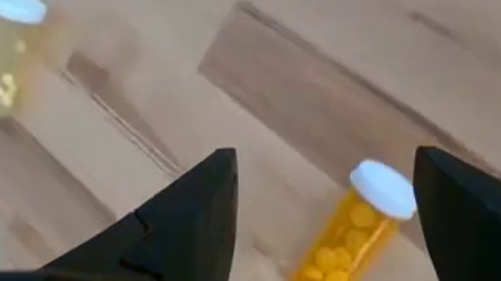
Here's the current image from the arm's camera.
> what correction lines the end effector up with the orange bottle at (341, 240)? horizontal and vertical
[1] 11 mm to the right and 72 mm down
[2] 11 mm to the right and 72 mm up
1
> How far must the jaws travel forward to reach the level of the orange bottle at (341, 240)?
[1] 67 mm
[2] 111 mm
1
